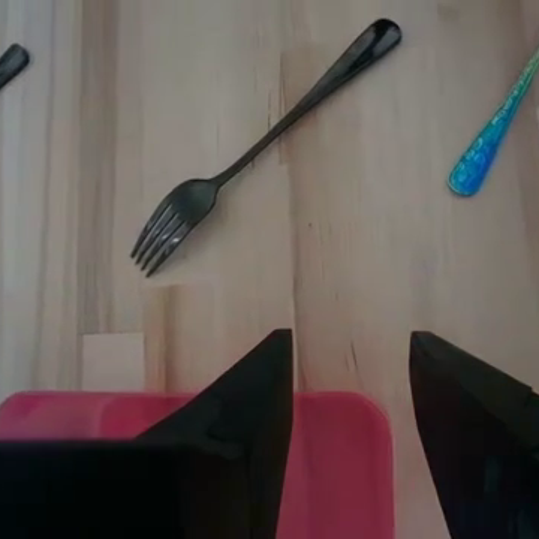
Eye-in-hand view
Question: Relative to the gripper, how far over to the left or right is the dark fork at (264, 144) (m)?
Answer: Left by 0.043 m.

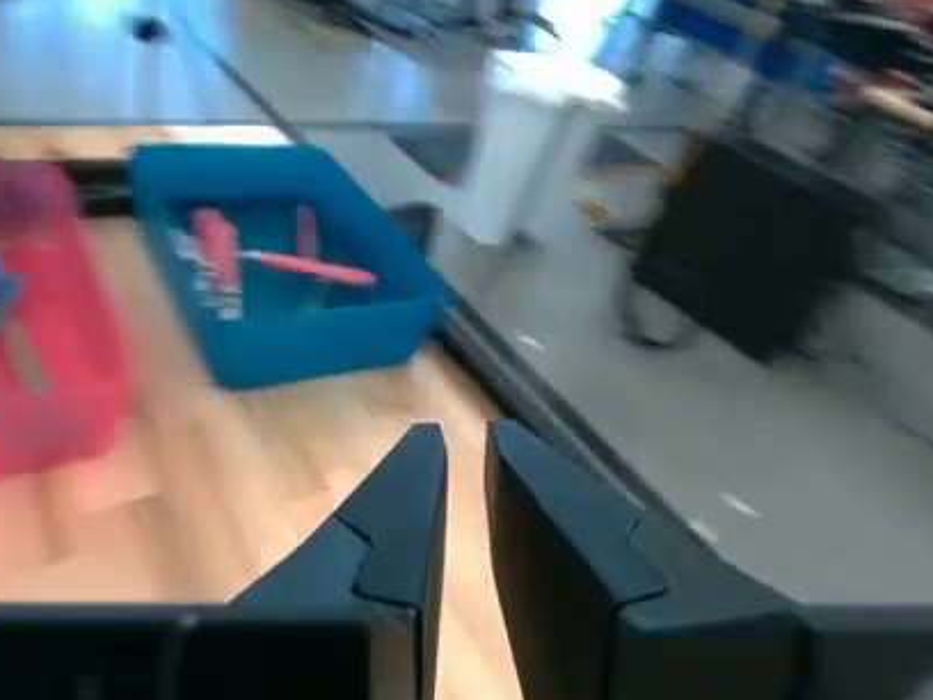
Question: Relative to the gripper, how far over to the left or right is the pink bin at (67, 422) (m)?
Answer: Left by 0.192 m.

